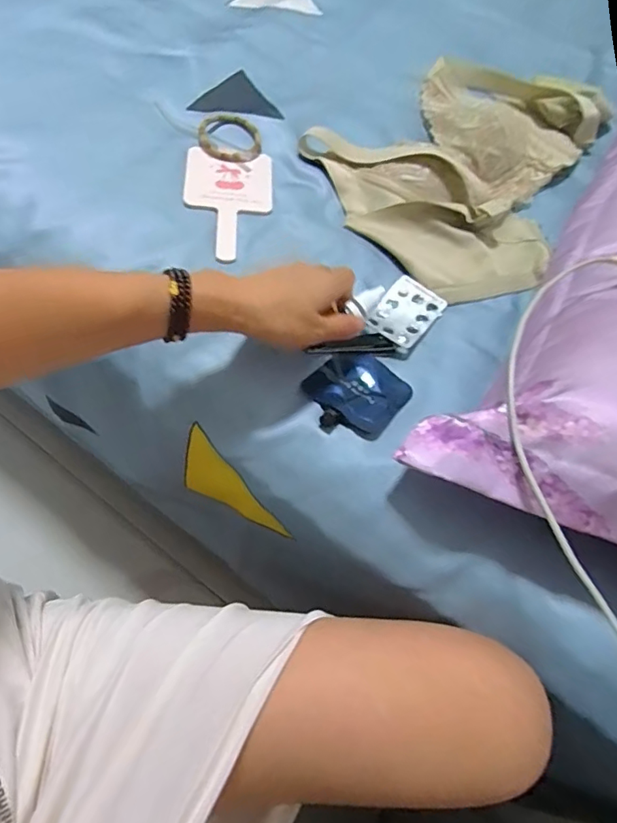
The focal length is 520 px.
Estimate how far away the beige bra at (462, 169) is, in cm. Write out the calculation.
Edge pixels: (298, 139), (596, 139)
Real size ≈ 31.7 cm
Size in the image = 596 − 298 = 298 px
Depth = focal length × real size ÷ size in the image = 520 × 31.7 ÷ 298 = 55.3 cm
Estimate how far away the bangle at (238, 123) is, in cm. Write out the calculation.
Edge pixels: (197, 138), (260, 138)
Real size ≈ 6.7 cm
Size in the image = 260 − 197 = 63 px
Depth = focal length × real size ÷ size in the image = 520 × 6.7 ÷ 63 = 55.3 cm
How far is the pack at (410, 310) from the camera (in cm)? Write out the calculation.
Edge pixels: (438, 295), (396, 350)
Real size ≈ 6.2 cm
Size in the image = √((438 − 396)² + (350 − 295)²) = 69 px
Depth = focal length × real size ÷ size in the image = 520 × 6.2 ÷ 69 = 46.7 cm
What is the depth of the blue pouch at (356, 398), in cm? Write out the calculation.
Edge pixels: (313, 371), (385, 430)
Real size ≈ 7.6 cm
Size in the image = √((385 − 313)² + (430 − 371)²) = 93 px
Depth = focal length × real size ÷ size in the image = 520 × 7.6 ÷ 93 = 42.5 cm
